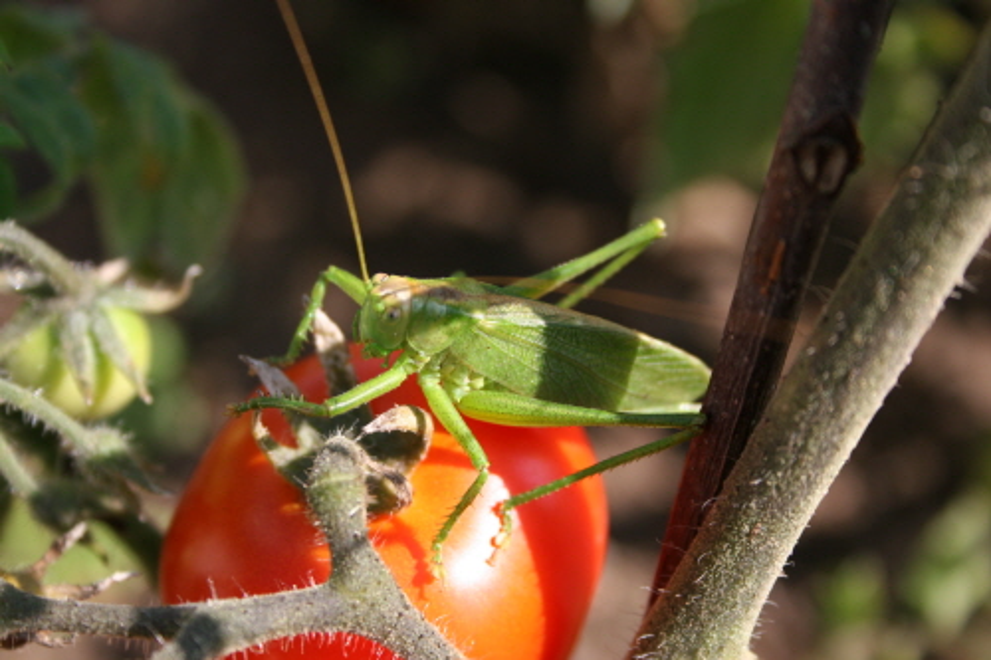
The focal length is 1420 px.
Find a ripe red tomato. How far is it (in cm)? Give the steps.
Location: (474, 591)
Edge pixels: (173, 520), (601, 551)
Size in pixels = sqrt((601 - 173)^2 + (551 - 520)^2) = 429 px
Real size ≈ 4.1 cm
Depth = focal length * real size / size in pixels = 1420 * 4.1 / 429 = 13.6 cm
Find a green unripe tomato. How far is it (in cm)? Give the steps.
Location: (60, 379)
Edge pixels: (10, 377), (149, 357)
Size in pixels = sqrt((149 - 10)^2 + (377 - 357)^2) = 140 px
Real size ≈ 1.6 cm
Depth = focal length * real size / size in pixels = 1420 * 1.6 / 140 = 16.2 cm
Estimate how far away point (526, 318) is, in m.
0.152
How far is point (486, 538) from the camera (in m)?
0.134
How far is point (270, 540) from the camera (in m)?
0.132
